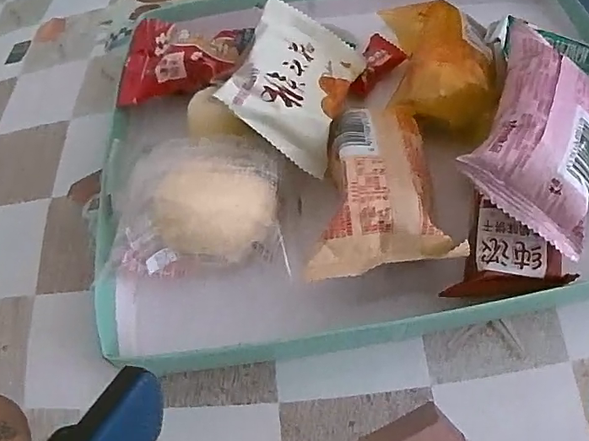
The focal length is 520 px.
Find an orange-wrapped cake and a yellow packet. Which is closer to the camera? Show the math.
Orange-wrapped cake: pixel (381, 199), depth ≈ 21.0 cm
Yellow packet: pixel (445, 68), depth ≈ 24.0 cm
Comparison: 21.0 < 24.0
Closer: orange-wrapped cake
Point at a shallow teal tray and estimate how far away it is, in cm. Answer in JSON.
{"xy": [364, 338], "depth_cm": 21.2}
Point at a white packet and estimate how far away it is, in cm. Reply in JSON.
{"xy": [293, 94], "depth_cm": 23.2}
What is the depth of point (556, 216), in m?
0.202
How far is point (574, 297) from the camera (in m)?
0.220
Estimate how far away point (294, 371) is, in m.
0.218
